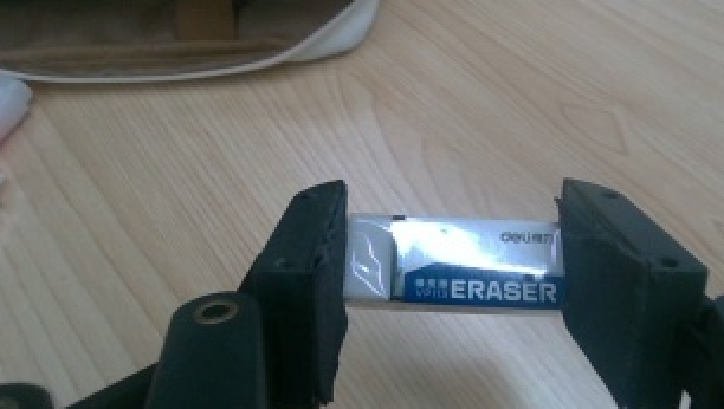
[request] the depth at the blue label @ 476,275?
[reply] About 83 mm.
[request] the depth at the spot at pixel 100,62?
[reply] About 227 mm.
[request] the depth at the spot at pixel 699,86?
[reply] About 190 mm.
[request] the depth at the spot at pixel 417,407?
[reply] About 150 mm.
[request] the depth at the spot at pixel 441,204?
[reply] About 181 mm.
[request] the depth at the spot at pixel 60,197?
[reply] About 205 mm.
